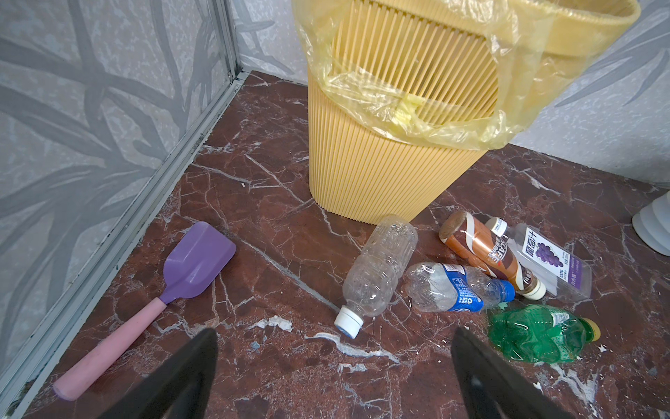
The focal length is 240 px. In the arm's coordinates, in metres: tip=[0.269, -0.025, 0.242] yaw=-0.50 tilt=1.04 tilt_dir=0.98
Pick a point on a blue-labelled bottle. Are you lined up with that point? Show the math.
Blue-labelled bottle: pixel (456, 288)
Where the gripper would land if it went straight down: (300, 360)
Offset right in the picture ≈ 0.198 m
Offset up in the picture ≈ 0.075 m
Picture right, in the arm's axes = (cos(yaw), sin(yaw)) = (cos(-0.50), sin(-0.50)) = (0.878, -0.479)
Picture up, in the arm's axes = (-sin(yaw), cos(yaw)) = (0.479, 0.878)
Move = offset right × picture right + offset up × picture up = 0.198 × (0.878, -0.479) + 0.075 × (0.479, 0.878) = (0.210, -0.029) m
New position = tip + move = (0.269, -0.025) + (0.210, -0.029) = (0.479, -0.054) m
Length of the move = √(0.210² + (-0.029)²) = 0.212 m
Lined up (within 0.02 m)? 0.212 ≥ 0.02, so no
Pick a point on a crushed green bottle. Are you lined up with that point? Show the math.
Crushed green bottle: pixel (536, 333)
Where the gripper would land if it went straight down: (300, 360)
Offset right in the picture ≈ 0.298 m
Offset up in the picture ≈ 0.025 m
Picture right, in the arm's axes = (cos(yaw), sin(yaw)) = (cos(-0.50), sin(-0.50)) = (0.878, -0.479)
Picture up, in the arm's axes = (-sin(yaw), cos(yaw)) = (0.479, 0.878)
Move = offset right × picture right + offset up × picture up = 0.298 × (0.878, -0.479) + 0.025 × (0.479, 0.878) = (0.274, -0.121) m
New position = tip + move = (0.269, -0.025) + (0.274, -0.121) = (0.543, -0.146) m
Length of the move = √(0.274² + (-0.121)²) = 0.300 m
Lined up (within 0.02 m)? 0.300 ≥ 0.02, so no
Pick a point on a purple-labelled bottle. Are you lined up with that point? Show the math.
Purple-labelled bottle: pixel (550, 259)
Where the gripper would land if it went straight down: (300, 360)
Offset right in the picture ≈ 0.383 m
Offset up in the picture ≈ 0.126 m
Picture right, in the arm's axes = (cos(yaw), sin(yaw)) = (cos(-0.50), sin(-0.50)) = (0.878, -0.479)
Picture up, in the arm's axes = (-sin(yaw), cos(yaw)) = (0.479, 0.878)
Move = offset right × picture right + offset up × picture up = 0.383 × (0.878, -0.479) + 0.126 × (0.479, 0.878) = (0.397, -0.073) m
New position = tip + move = (0.269, -0.025) + (0.397, -0.073) = (0.666, -0.098) m
Length of the move = √(0.397² + (-0.073)²) = 0.404 m
Lined up (within 0.02 m)? 0.404 ≥ 0.02, so no
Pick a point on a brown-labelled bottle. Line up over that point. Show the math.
Brown-labelled bottle: pixel (486, 250)
Where the gripper would land if it went straight down: (300, 360)
Offset right in the picture ≈ 0.258 m
Offset up in the picture ≈ 0.128 m
Picture right, in the arm's axes = (cos(yaw), sin(yaw)) = (cos(-0.50), sin(-0.50)) = (0.878, -0.479)
Picture up, in the arm's axes = (-sin(yaw), cos(yaw)) = (0.479, 0.878)
Move = offset right × picture right + offset up × picture up = 0.258 × (0.878, -0.479) + 0.128 × (0.479, 0.878) = (0.288, -0.011) m
New position = tip + move = (0.269, -0.025) + (0.288, -0.011) = (0.557, -0.036) m
Length of the move = √(0.288² + (-0.011)²) = 0.288 m
Lined up to begin with (within 0.02 m)? 0.288 ≥ 0.02, so no
